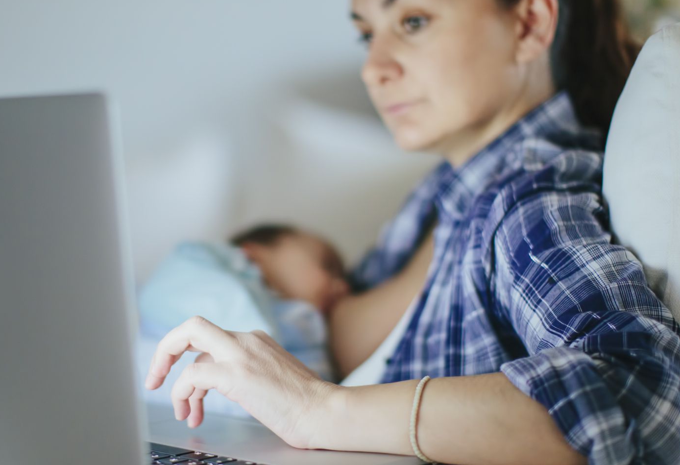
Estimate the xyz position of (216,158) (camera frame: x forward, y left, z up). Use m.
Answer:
(2.00, 0.31, 0.19)

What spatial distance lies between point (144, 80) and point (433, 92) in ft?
4.48

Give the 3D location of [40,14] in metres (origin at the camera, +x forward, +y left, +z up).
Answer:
(2.32, 0.90, 0.65)

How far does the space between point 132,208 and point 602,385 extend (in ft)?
4.73

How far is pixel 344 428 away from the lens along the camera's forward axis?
73 cm

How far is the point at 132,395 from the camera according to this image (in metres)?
0.51

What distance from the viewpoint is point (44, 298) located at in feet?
1.76

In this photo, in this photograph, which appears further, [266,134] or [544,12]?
[266,134]

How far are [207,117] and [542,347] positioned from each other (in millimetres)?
1703

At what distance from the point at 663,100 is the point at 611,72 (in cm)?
46

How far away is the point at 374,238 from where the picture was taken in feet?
5.99

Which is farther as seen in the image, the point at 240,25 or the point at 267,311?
the point at 240,25

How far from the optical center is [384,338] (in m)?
1.35

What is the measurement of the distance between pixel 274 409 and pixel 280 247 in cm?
85

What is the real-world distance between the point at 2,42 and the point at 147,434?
1.87 meters

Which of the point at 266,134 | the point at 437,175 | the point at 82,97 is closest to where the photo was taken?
the point at 82,97

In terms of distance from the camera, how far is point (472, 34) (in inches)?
46.0

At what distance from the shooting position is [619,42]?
128 cm

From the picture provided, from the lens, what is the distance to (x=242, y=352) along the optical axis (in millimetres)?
744

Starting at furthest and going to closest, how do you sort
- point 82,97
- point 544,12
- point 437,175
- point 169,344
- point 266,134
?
point 266,134 → point 437,175 → point 544,12 → point 169,344 → point 82,97

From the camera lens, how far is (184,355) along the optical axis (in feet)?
4.28

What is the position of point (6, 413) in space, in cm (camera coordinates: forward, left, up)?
(58, 25, -14)
